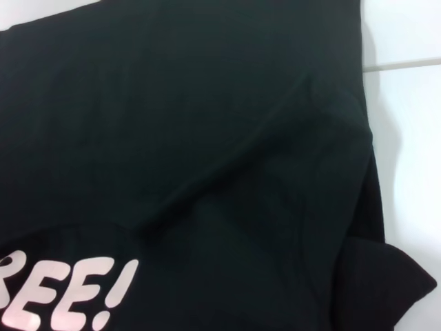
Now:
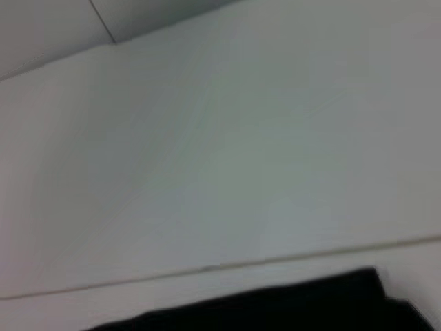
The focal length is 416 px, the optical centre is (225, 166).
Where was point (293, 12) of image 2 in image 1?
out of view
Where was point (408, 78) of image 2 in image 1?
out of view
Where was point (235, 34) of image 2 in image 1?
out of view
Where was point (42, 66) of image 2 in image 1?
out of view
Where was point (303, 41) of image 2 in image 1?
out of view
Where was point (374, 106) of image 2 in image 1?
out of view
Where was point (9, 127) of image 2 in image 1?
out of view
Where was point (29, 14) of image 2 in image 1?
out of view
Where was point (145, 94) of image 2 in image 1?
out of view
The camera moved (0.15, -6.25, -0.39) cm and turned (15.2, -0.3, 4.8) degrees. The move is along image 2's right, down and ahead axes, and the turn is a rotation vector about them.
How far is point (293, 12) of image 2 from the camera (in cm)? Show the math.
Match in image 1: out of view, so can't triangulate
Estimated depth ~ 66.9 cm
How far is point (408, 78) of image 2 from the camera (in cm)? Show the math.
Match in image 1: out of view, so can't triangulate
Estimated depth ~ 45.4 cm
